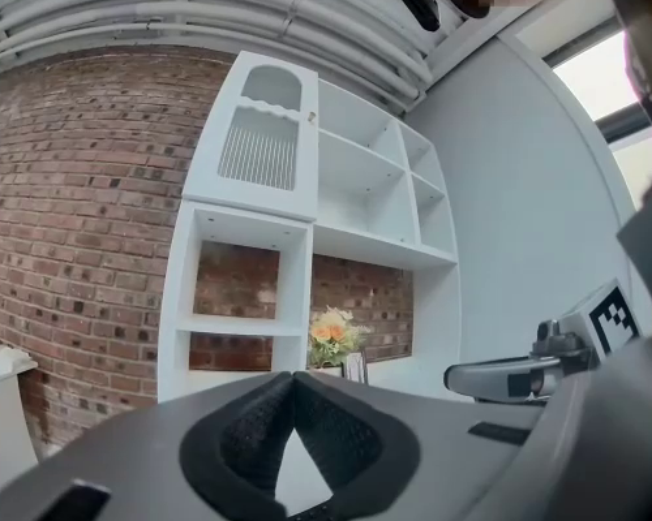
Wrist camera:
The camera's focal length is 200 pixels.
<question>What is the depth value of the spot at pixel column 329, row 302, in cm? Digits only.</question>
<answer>78.1</answer>
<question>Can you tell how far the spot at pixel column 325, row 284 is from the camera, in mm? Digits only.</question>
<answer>787</answer>
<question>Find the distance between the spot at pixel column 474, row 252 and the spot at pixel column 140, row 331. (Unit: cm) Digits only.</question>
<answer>150.2</answer>
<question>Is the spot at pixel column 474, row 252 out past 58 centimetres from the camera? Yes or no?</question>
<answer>Yes</answer>
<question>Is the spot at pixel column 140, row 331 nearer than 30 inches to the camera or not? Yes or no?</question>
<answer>Yes</answer>
